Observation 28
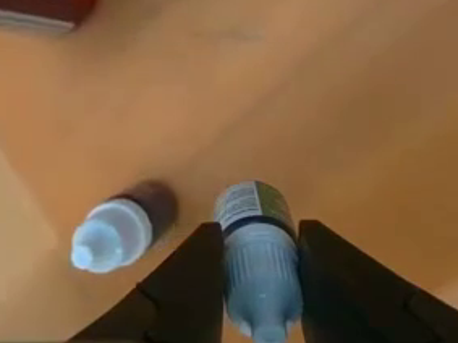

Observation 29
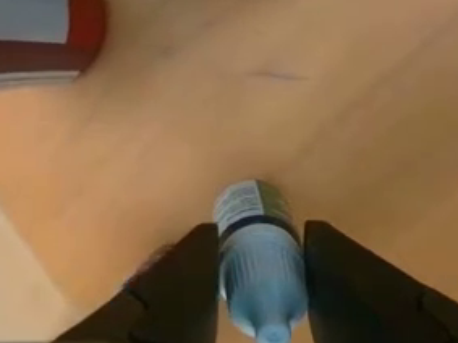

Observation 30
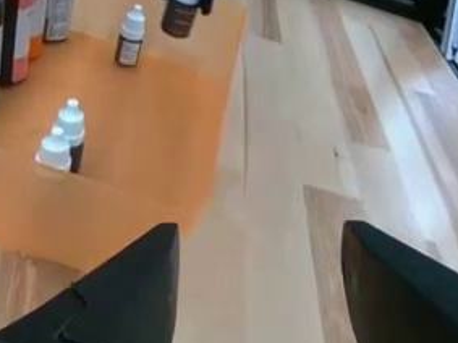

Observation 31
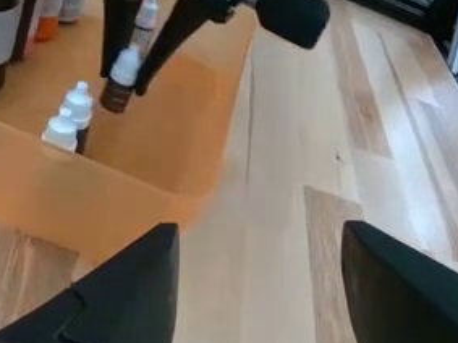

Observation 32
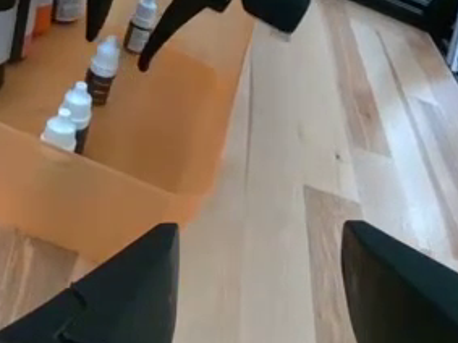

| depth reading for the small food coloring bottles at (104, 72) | 34 centimeters. |
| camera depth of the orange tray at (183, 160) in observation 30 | 36 centimeters. |
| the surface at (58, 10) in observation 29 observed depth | 11 centimeters. |
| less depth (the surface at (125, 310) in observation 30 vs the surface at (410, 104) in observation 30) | The surface at (125, 310) in observation 30. |
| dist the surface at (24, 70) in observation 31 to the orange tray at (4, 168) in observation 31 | 15 centimeters. |
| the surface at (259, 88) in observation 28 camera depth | 16 centimeters. |
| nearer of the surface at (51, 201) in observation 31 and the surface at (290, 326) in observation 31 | The surface at (51, 201) in observation 31. |
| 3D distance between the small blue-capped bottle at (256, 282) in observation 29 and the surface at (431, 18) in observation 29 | 8 centimeters. |
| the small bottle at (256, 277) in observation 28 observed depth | 9 centimeters. |
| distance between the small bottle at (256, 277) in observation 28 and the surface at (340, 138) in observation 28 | 8 centimeters. |
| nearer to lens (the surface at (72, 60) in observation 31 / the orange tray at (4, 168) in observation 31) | The orange tray at (4, 168) in observation 31. |
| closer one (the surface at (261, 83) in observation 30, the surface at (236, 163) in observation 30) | The surface at (236, 163) in observation 30. |
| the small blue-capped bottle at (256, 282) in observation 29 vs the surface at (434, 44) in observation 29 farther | The surface at (434, 44) in observation 29. |
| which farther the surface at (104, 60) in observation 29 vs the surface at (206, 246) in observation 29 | The surface at (104, 60) in observation 29. |
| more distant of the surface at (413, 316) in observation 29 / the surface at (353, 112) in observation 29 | The surface at (353, 112) in observation 29. |
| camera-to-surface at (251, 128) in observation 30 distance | 42 centimeters. |
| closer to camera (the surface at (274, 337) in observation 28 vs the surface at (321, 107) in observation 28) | The surface at (274, 337) in observation 28. |
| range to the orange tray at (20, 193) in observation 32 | 24 centimeters. |
